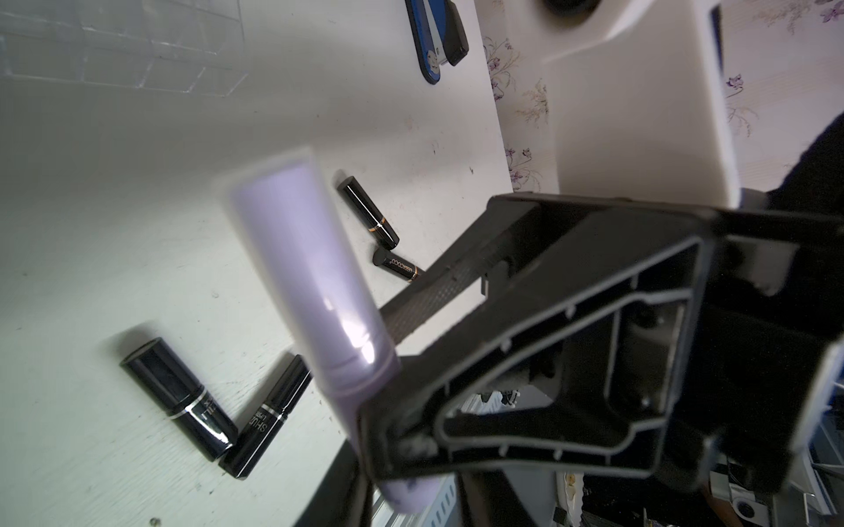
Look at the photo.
**Which one, up or down in the camera frame, makes the tool point straight at the black lipstick tube @ (356, 196)?**
up

**What is the remaining forward travel for the fingers to reach the black lipstick tube @ (356, 196)? In meters, please. Just the number.**
0.208

**For alignment with the lilac tube @ (341, 370), how should the TCP move across and up or down in its own frame? In meters, please.**
left by 0.018, up by 0.035

**If the gripper were to line up with the black lipstick tube @ (356, 196), would it shift left or right?**
left

